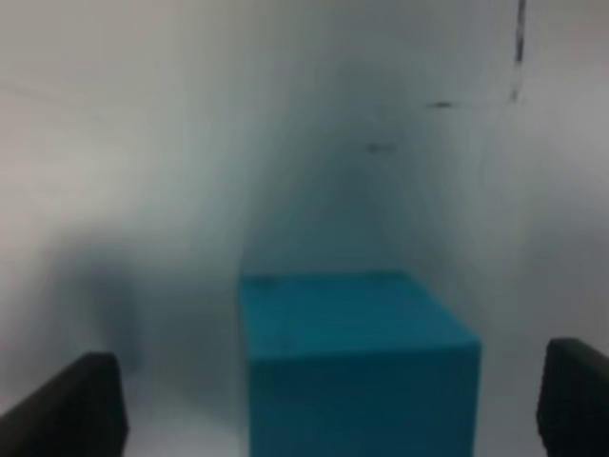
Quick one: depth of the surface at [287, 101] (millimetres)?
117
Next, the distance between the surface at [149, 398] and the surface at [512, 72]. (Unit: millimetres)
105
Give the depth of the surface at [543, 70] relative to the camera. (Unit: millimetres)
123
